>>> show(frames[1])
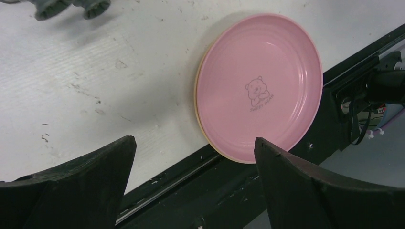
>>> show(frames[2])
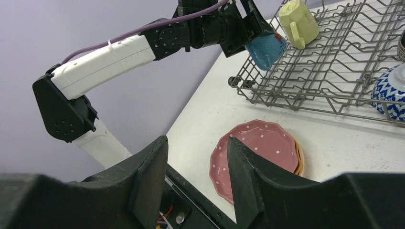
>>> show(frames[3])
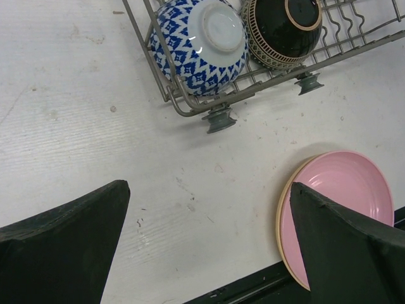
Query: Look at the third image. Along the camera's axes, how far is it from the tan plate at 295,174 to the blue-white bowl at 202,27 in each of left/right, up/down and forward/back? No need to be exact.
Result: 12 cm left, 15 cm up and 10 cm back
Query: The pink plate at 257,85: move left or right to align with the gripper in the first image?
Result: left
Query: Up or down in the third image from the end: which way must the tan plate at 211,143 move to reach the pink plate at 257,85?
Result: up
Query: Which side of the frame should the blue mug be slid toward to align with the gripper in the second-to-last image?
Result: left
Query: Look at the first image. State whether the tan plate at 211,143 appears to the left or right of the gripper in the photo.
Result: right
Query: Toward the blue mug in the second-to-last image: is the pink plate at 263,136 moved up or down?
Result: up
